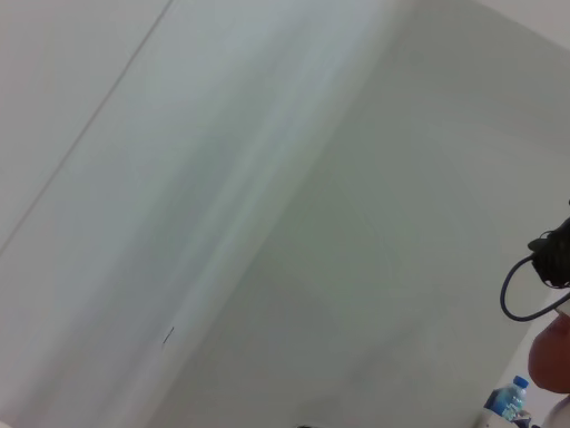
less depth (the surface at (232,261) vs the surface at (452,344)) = The surface at (232,261).
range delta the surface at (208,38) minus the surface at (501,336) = -0.95 metres.
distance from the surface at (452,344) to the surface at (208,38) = 1.18 metres.
